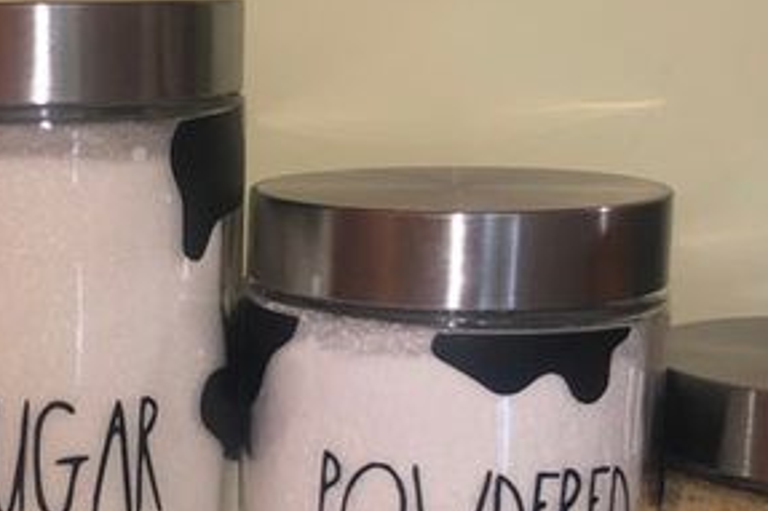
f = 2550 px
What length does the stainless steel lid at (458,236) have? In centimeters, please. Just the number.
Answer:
10.6
